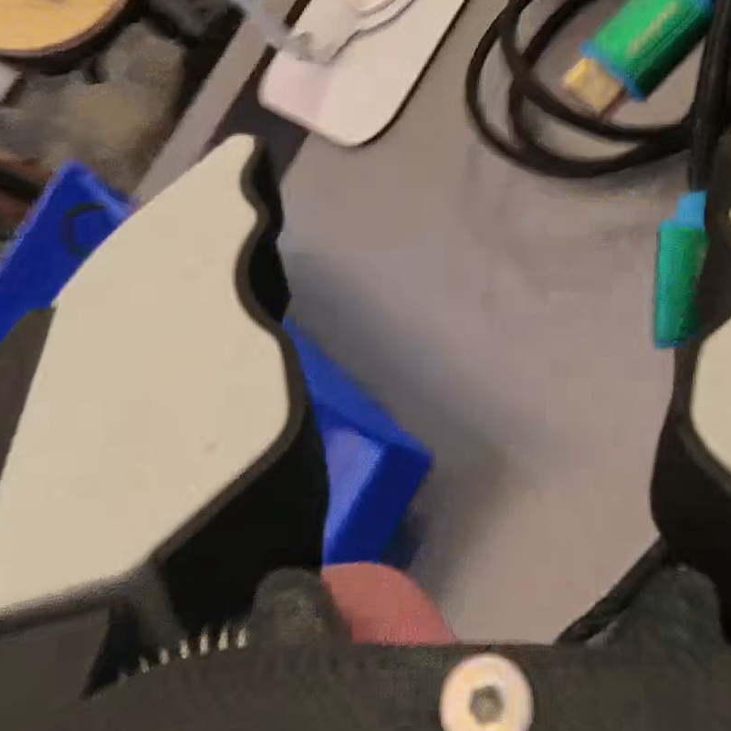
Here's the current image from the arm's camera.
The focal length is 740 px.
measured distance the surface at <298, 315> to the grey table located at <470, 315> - 0.122 metres
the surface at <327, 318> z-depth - 0.411 metres
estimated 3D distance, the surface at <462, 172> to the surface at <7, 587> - 0.329 metres
